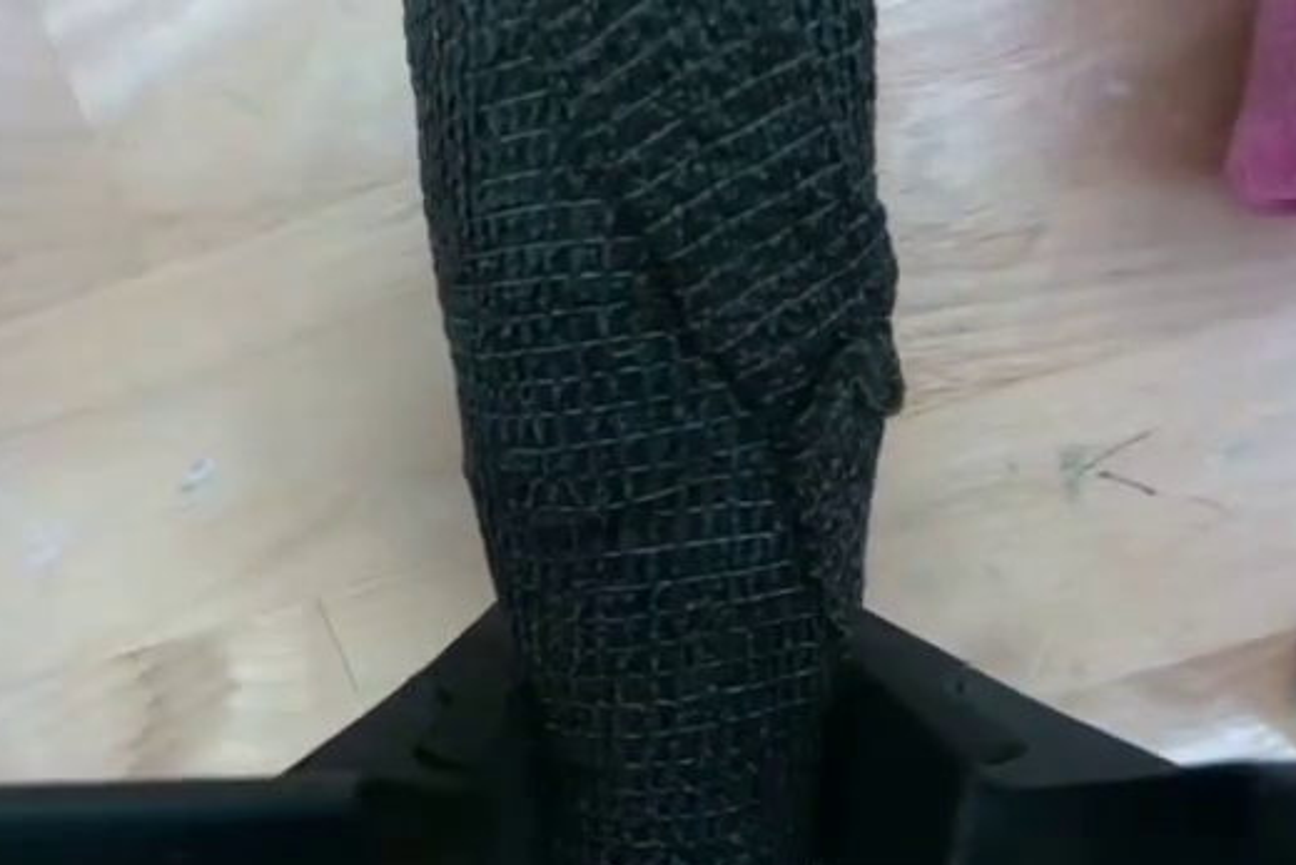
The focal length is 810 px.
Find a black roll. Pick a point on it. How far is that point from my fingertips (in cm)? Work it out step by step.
Where the fingertips would meet: pixel (662, 598), depth ≈ 11.0 cm
Black roll: pixel (654, 427), depth ≈ 6.7 cm
Ahead = object depth - fingertip depth = 6.7 - 11.0 = -4.3 cm
Right of the fingertips ≈ -0.5 cm
Down from the fingertips ≈ -2.2 cm
Total distance = √(ahead² + right² + down²) = √((-4.3)² + (-0.5)² + (-2.2)²) = 4.9 cm
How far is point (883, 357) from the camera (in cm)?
7.0
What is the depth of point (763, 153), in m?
0.06
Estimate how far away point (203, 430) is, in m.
0.11
